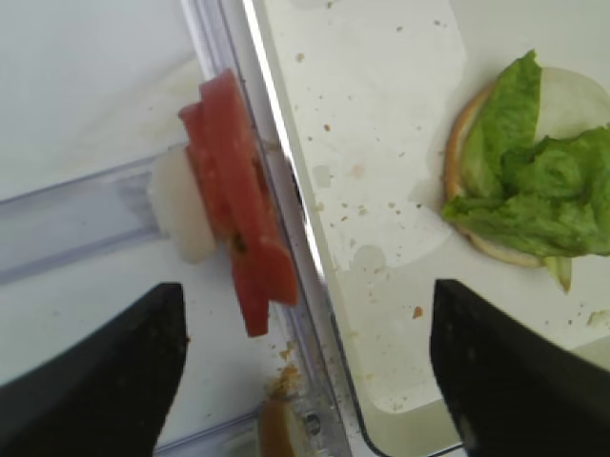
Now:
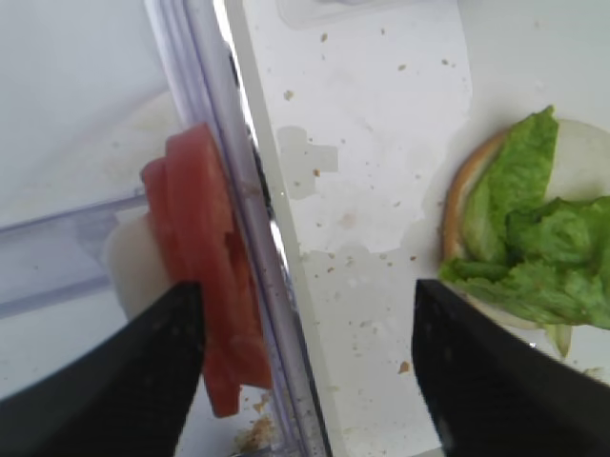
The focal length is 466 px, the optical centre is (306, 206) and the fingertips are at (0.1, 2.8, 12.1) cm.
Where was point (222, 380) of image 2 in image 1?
[256, 292]
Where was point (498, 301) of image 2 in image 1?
[499, 233]
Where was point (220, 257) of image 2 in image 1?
[249, 172]
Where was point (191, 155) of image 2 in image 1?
[222, 92]
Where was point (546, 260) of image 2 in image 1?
[541, 195]
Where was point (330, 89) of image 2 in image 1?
[336, 50]
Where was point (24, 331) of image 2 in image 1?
[72, 282]
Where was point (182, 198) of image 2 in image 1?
[217, 122]
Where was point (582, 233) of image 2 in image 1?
[573, 170]
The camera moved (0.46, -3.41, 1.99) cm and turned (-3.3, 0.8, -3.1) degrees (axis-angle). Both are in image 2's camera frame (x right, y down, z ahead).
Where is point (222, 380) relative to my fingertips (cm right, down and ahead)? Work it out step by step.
Same point in image 1: (256, 292)
Lens distortion: small
With the camera's turn undone = (256, 292) rotated by (3.3, -0.8, 3.1) degrees = (246, 262)
Shift in y = 262 - 380 = -118 px
Pixels from centre = 262 - 206 = 56 px
Depth = (focal length * move down - pixels from centre * move ahead) / shift = (466 * (-3.41) - 56 * 1.99) / (-118) = (-1589.06 - 111.44) / (-118) = -1700.5 / (-118) = 14.4 cm
Right of the camera = (x - centre x) * depth / focal length = (222 - 306) * 14.4 / 466 = -2.6 cm
Down from the camera = (y - centre y) * depth / focal length = (380 - 206) * 14.4 / 466 = 5.4 cm
Offset = (right, down, depth) - fingertips = (-2.6, 5.4, 14.4) - (0.1, 2.8, 12.1) = (-2.7, 2.6, 2.3) cm
Between the fingers? no
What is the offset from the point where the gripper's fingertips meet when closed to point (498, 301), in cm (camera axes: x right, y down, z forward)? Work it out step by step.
Same point in image 1: (499, 233)
Lens distortion: small
With the camera's turn undone = (499, 233) rotated by (3.3, -0.8, 3.1) degrees = (490, 216)
Shift in y = 216 - 301 = -85 px
Pixels from centre = 216 - 206 = 10 px
Depth = (focal length * move down - pixels from centre * move ahead) / shift = (466 * (-3.41) - 10 * 1.99) / (-85) = (-1589.06 - 19.9) / (-85) = -1608.96 / (-85) = 18.9 cm
Right of the camera = (x - centre x) * depth / focal length = (498 - 306) * 18.9 / 466 = 7.8 cm
Down from the camera = (y - centre y) * depth / focal length = (301 - 206) * 18.9 / 466 = 3.9 cm
Offset = (right, down, depth) - fingertips = (7.8, 3.9, 18.9) - (0.1, 2.8, 12.1) = (7.7, 1.1, 6.8) cm
Between the fingers? no
